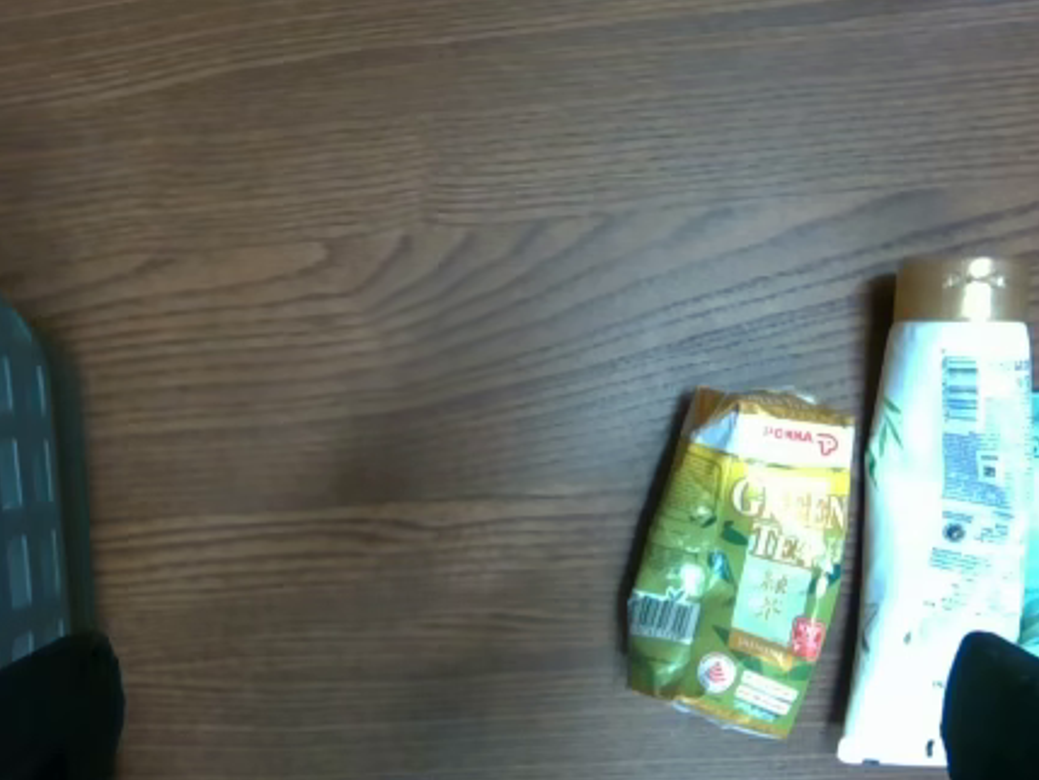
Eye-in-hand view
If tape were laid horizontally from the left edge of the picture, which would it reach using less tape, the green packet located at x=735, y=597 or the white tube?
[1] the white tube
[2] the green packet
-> [2] the green packet
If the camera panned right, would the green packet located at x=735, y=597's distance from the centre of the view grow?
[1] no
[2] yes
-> [1] no
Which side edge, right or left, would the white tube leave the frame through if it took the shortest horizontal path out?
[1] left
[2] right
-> [2] right
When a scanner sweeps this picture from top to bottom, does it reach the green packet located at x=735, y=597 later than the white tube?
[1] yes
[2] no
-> [1] yes
